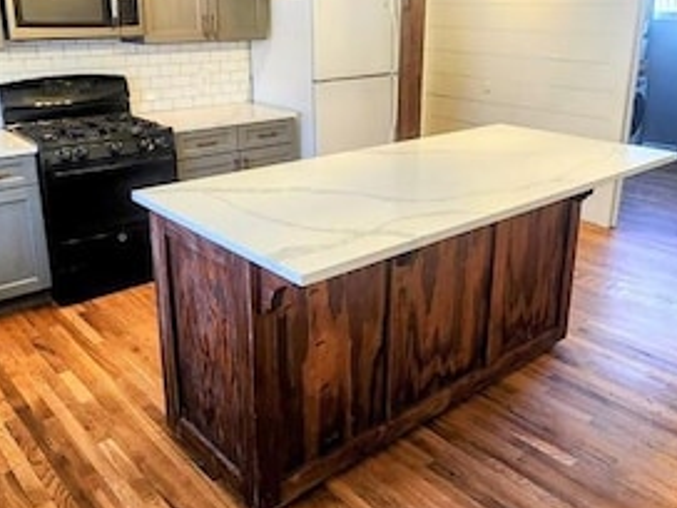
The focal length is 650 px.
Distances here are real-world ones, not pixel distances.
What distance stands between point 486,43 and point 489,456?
3449 millimetres

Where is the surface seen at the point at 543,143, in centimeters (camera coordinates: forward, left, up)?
(304, -96, 54)

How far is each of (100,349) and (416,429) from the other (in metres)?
1.53

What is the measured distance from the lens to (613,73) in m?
4.25

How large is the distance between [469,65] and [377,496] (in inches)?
148

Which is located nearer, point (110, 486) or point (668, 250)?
point (110, 486)

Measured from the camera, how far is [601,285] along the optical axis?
382cm

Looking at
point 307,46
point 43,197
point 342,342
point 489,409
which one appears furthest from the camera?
point 307,46

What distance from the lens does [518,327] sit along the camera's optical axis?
2.92 meters

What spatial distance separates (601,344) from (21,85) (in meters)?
3.36

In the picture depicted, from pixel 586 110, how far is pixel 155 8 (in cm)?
292

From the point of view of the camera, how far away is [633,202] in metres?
5.29

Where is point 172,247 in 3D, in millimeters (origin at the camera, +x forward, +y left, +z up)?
(2186, 558, 33)

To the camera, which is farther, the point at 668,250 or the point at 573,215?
the point at 668,250

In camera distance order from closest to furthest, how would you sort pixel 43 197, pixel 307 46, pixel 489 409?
1. pixel 489 409
2. pixel 43 197
3. pixel 307 46

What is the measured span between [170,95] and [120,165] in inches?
39.9

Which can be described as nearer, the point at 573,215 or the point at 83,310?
the point at 573,215

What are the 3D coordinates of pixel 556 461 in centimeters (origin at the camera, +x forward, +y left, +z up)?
(243, -78, -73)

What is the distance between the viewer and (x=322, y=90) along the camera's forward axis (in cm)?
413

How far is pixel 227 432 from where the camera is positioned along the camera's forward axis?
2.22 meters

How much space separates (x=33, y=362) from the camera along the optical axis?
9.84 ft

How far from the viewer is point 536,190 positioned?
2.31 m

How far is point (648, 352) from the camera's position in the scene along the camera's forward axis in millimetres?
3121
